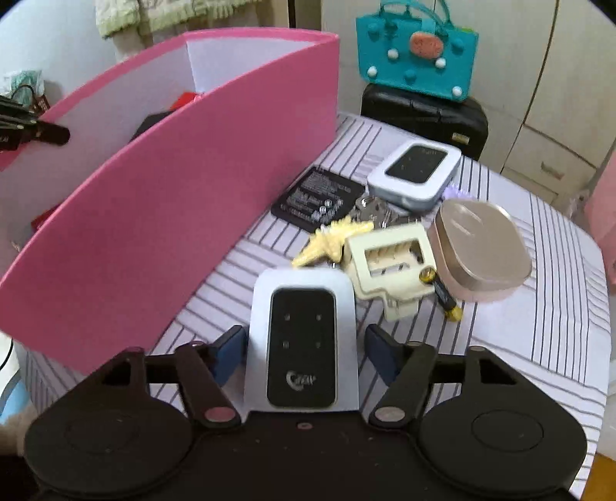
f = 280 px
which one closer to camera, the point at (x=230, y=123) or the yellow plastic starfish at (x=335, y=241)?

The point at (x=230, y=123), I think.

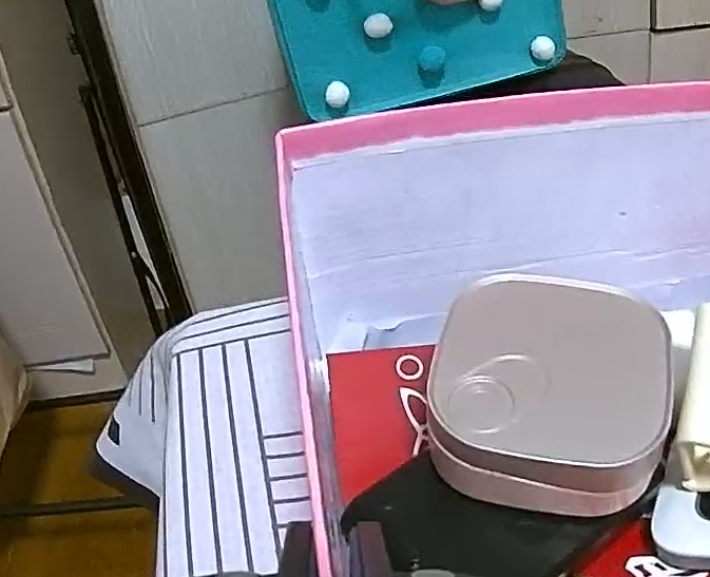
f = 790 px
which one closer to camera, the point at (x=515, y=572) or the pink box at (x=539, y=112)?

The point at (x=515, y=572), I think.

